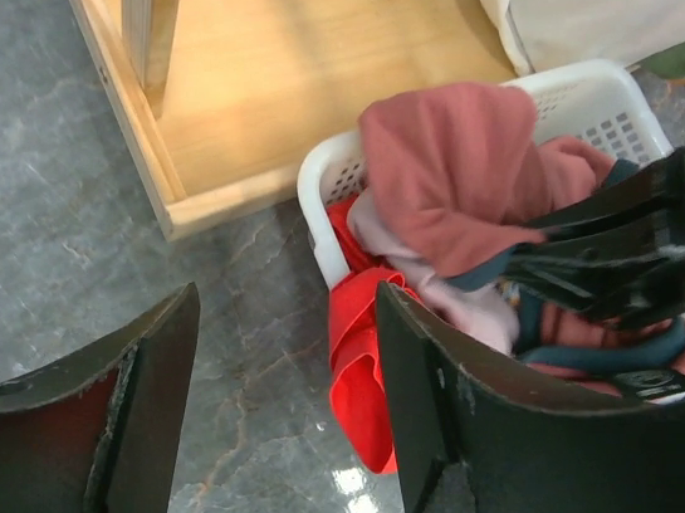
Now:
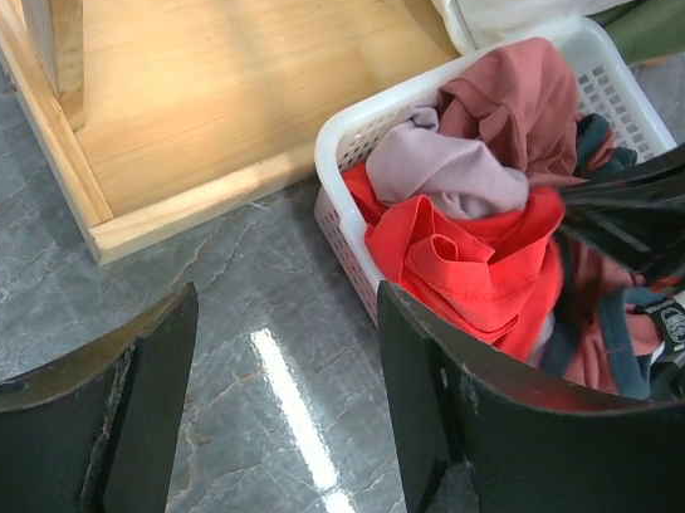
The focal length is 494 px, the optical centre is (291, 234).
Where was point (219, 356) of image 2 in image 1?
[270, 332]
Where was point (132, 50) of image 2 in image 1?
[206, 50]
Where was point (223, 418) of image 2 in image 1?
[270, 388]
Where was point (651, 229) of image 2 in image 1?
moved
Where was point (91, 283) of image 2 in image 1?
[160, 256]
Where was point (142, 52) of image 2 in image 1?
[215, 52]
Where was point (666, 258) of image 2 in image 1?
moved
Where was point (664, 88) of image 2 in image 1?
out of view
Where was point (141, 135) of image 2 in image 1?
[210, 126]
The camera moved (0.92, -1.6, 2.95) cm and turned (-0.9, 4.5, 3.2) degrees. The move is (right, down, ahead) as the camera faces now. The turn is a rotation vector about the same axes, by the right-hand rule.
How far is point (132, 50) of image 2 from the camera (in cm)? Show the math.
In image 1: (206, 50)
Lens distortion: small
With the camera's turn undone = (206, 50) rotated by (0.9, -4.5, -3.2) degrees = (154, 44)
Shift in x = 154 − 132 = 22 px
Pixels from centre = 154 − 291 = -137 px
Depth = (focal length × move right − pixels from centre × move ahead) / shift = (494 × 0.92 − (-137) × 2.95) / 22 = (454.48 − (-404.15)) / 22 = 858.63 / 22 = 39.0 cm
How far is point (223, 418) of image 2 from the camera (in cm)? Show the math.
In image 1: (270, 388)
Lens distortion: small
With the camera's turn undone = (270, 388) rotated by (0.9, -4.5, -3.2) degrees = (240, 382)
Shift in y = 382 − 418 = -36 px
Pixels from centre = 382 − 234 = 148 px
Depth = (focal length × move down − pixels from centre × move ahead) / shift = (494 × (-1.6) − 148 × 2.95) / (-36) = (-790.4 − 436.6) / (-36) = -1227 / (-36) = 34.1 cm
